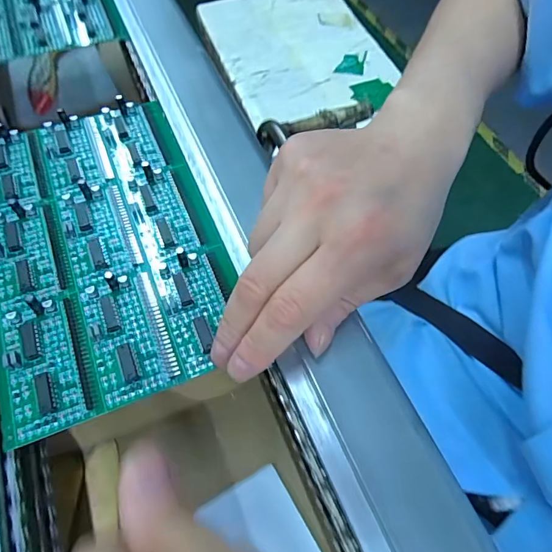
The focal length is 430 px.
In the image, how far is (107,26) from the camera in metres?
0.360

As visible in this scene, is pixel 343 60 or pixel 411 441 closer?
pixel 411 441

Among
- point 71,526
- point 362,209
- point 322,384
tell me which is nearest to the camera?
point 362,209

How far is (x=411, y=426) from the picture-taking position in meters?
0.181

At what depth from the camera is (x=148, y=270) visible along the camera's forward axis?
23.5 cm

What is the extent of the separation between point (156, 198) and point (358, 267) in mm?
147

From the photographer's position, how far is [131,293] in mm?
227

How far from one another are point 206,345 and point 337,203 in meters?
0.095

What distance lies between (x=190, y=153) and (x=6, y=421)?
18.0 centimetres

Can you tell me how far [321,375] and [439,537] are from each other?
0.077 metres

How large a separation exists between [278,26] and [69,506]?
2.829 ft

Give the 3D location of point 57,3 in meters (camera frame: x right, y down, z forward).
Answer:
(-0.187, -0.232, 0.380)

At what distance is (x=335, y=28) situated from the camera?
0.842 meters

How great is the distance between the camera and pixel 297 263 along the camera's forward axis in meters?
0.174

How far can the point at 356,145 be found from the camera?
0.621 feet

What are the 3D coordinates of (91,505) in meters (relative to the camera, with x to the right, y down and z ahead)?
(-0.111, 0.138, 0.252)

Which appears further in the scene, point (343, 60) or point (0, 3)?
point (343, 60)

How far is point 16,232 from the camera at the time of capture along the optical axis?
0.810 feet

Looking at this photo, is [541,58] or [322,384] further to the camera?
[541,58]

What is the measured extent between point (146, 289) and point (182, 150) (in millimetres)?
105

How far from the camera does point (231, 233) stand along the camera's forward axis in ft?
0.783

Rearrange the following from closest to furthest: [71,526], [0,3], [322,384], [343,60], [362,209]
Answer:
[362,209] → [322,384] → [71,526] → [0,3] → [343,60]

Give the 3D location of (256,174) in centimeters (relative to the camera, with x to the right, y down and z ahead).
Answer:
(-1.2, -6.1, 26.0)
